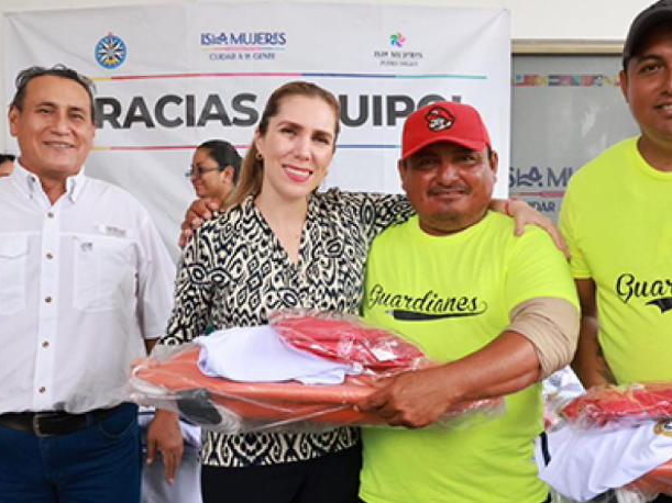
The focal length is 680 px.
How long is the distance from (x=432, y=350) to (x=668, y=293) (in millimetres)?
442

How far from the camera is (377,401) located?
111cm

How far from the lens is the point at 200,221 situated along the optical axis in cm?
155

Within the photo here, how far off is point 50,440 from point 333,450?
0.84 m

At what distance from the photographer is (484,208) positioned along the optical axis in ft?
4.56

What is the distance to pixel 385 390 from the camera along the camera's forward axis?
1.11m

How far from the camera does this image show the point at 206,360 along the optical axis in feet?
3.95

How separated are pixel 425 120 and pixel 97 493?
1.32m

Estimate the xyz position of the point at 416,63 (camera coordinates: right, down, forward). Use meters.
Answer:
(0.44, -1.04, 3.75)

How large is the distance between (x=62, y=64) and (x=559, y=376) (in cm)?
319

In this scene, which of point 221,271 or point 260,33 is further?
point 260,33

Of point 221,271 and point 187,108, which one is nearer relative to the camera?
point 221,271

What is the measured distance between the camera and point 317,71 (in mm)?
3805

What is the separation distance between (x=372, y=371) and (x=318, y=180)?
50cm

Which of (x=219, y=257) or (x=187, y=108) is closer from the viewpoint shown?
(x=219, y=257)

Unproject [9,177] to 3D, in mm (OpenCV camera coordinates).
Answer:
(-926, -211, 2005)

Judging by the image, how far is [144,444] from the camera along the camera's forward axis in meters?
2.34

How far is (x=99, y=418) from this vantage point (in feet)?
6.18

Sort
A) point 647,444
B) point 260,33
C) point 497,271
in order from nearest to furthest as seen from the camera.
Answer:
point 647,444 < point 497,271 < point 260,33

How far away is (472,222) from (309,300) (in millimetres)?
371

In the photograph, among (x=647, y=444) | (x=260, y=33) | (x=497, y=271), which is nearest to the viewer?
(x=647, y=444)

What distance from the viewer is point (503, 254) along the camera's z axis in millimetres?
1301

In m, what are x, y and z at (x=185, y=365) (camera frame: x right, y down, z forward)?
(-0.26, 0.20, 1.22)
